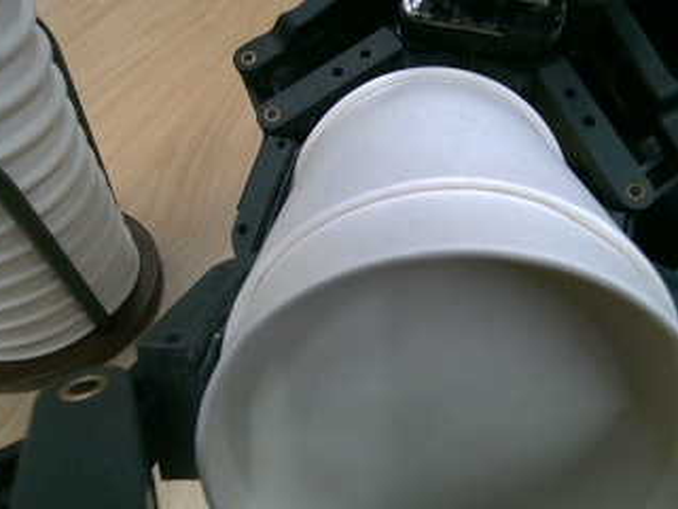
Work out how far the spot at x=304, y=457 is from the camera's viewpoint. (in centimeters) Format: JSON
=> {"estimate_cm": 7.2}
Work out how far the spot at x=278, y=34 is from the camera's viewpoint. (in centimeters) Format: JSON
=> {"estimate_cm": 13.0}
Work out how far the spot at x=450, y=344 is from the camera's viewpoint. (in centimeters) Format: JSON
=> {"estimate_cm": 6.3}
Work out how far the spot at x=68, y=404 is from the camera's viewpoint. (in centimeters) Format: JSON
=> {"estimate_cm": 6.4}
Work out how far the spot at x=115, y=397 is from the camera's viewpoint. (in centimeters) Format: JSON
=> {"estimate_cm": 6.4}
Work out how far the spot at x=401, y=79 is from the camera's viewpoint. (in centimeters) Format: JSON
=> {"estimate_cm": 9.4}
